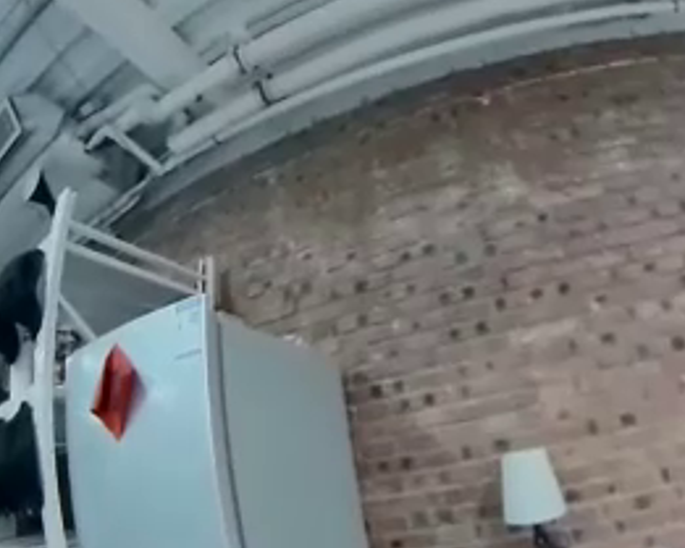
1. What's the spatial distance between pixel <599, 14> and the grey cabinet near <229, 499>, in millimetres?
Somewhere around 1733 millimetres.
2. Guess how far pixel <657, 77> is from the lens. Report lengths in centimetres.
It's roughly 108.3 centimetres from the lens.
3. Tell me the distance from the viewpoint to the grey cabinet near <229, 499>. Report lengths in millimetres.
About 637 millimetres from the camera.
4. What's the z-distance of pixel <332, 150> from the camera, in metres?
About 1.587 metres.
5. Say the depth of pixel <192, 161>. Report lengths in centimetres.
It's roughly 200.3 centimetres from the lens.
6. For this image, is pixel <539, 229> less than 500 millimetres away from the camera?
nope
